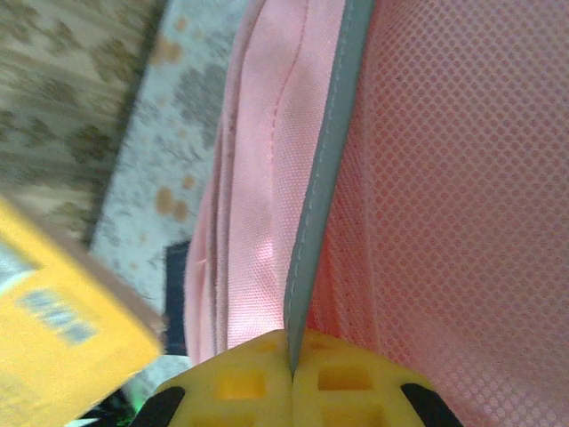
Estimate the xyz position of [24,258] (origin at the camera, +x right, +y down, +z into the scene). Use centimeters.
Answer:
(-14.4, 2.5, 18.8)

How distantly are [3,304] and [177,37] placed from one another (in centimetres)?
40.3

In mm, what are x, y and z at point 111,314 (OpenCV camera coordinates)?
(-108, 63, 213)

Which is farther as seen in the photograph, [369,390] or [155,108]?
[155,108]

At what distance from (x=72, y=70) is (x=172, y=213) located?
0.28 metres

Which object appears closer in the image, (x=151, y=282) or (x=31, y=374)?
(x=31, y=374)

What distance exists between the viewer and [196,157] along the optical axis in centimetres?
42.8

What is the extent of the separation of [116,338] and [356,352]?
0.19m

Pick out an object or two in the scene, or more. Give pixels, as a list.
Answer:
- grey reflective strip [324, 178]

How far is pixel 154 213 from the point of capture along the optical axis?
475 millimetres

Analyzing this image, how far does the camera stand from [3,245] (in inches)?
7.19

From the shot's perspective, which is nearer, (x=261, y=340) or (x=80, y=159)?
(x=261, y=340)

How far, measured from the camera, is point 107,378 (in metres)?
0.22

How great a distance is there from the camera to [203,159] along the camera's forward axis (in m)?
0.42

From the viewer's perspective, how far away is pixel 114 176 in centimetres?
55.0

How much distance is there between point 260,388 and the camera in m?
0.07

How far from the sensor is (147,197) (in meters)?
0.49

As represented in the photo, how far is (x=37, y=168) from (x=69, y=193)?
0.215ft
